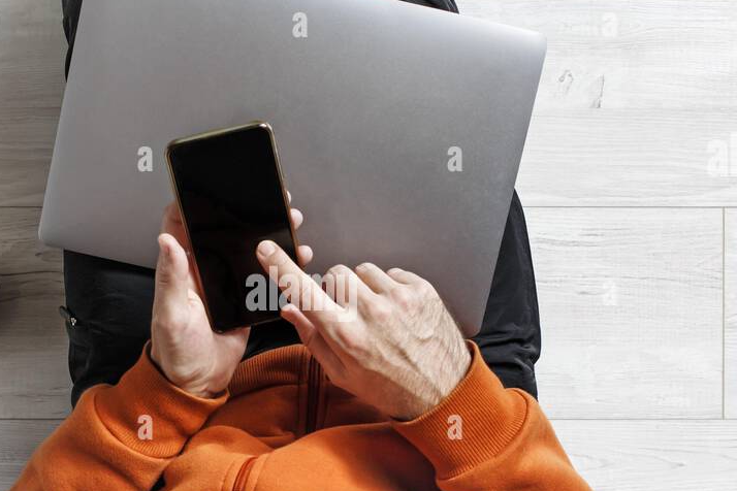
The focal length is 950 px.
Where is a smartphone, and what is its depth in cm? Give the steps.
Position in the image: (233, 218)
Endpoints: (225, 129), (244, 324)
Size in pixels = sqrt((244 - 225)^2 + (324 - 129)^2) = 196 px
Real size ≈ 14.6 cm
Distance = focal length * real size / size in pixels = 950 * 14.6 / 196 = 70.8 cm
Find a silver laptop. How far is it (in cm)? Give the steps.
Position in the image: (326, 102)
Endpoints: (72, 70), (519, 158)
Size in pixels = sqrt((519 - 72)^2 + (158 - 70)^2) = 456 px
Real size ≈ 34.2 cm
Distance = focal length * real size / size in pixels = 950 * 34.2 / 456 = 71.3 cm
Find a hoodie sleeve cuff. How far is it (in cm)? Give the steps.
Position in the image: (152, 411)
Endpoints: (92, 397), (203, 422)
Size in pixels = sqrt((203 - 92)^2 + (422 - 397)^2) = 114 px
Real size ≈ 8.8 cm
Distance = focal length * real size / size in pixels = 950 * 8.8 / 114 = 73.3 cm
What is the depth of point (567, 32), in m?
0.952
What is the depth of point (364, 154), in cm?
71.5
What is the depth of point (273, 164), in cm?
69.1
